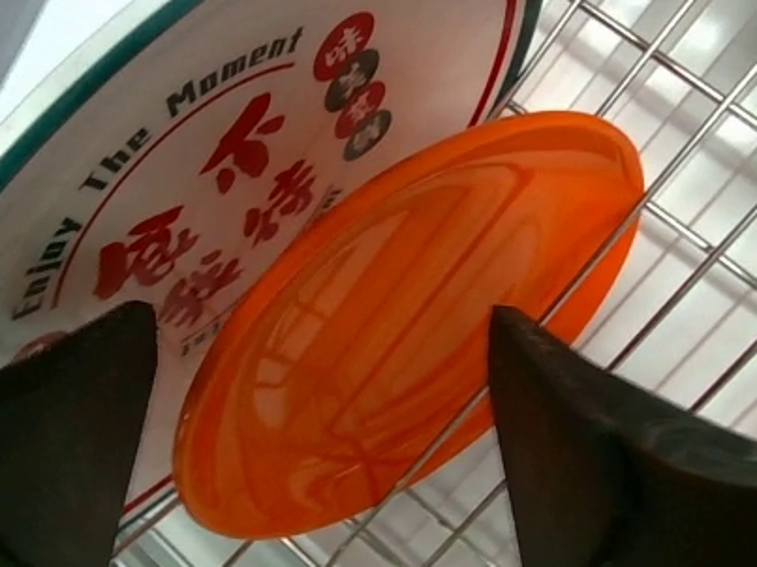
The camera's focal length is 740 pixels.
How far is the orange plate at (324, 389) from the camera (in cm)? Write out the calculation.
Physical size: about 13.2 cm
Edges: (203, 523), (562, 113)
Apparent size = sqrt((562 - 203)^2 + (523 - 113)^2) = 545 px
Depth = focal length * physical size / apparent size = 740 * 13.2 / 545 = 17.9 cm
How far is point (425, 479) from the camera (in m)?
0.285
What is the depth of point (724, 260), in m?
0.240
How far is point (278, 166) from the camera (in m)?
0.180
